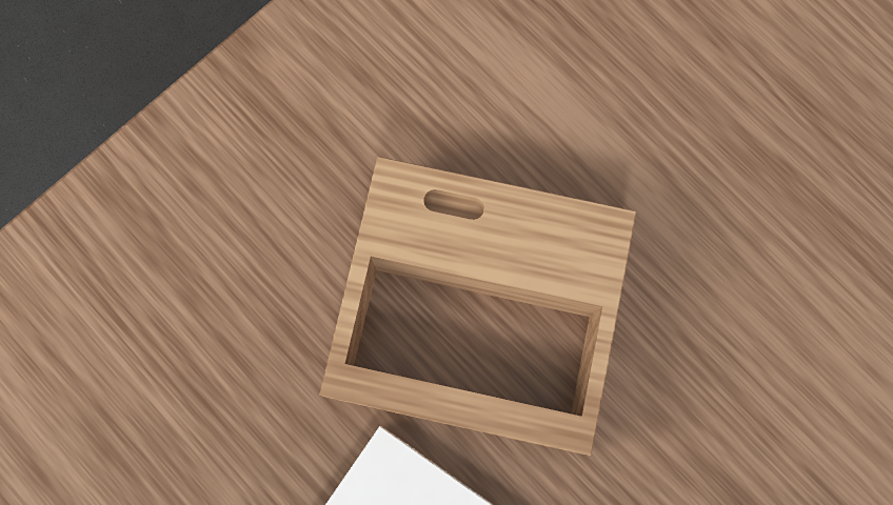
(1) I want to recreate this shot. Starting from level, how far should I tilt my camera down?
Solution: ~79°
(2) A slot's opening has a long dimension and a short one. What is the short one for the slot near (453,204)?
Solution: ~0.4 inches
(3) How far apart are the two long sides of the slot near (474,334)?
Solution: ~2.0 inches
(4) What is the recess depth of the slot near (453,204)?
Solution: ~0.3 inches
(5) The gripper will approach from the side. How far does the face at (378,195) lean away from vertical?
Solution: ~90°
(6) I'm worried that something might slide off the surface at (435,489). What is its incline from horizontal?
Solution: ~0°
